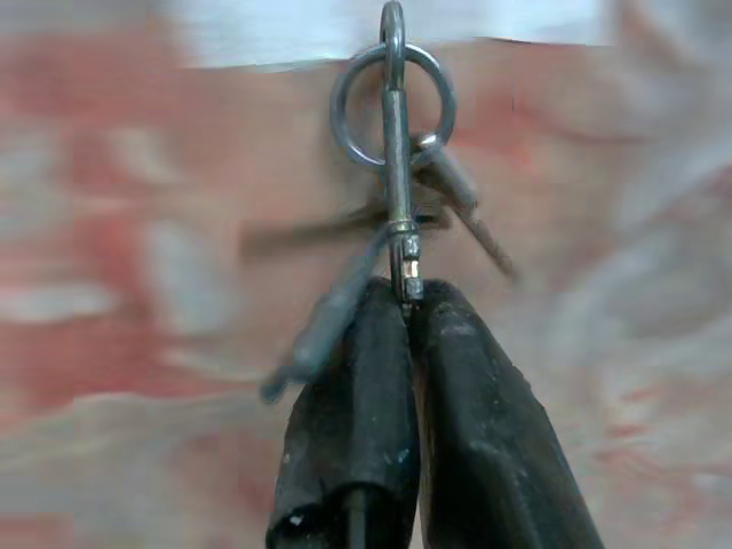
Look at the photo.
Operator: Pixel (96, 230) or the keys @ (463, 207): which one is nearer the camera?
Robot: pixel (96, 230)
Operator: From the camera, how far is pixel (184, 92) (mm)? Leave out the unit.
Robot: 100
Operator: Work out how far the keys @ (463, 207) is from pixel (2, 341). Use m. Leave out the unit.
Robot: 0.126
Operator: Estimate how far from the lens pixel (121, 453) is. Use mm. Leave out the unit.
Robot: 144
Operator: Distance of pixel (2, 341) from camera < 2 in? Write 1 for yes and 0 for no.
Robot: 0
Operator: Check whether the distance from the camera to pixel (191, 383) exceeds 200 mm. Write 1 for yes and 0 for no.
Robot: 0
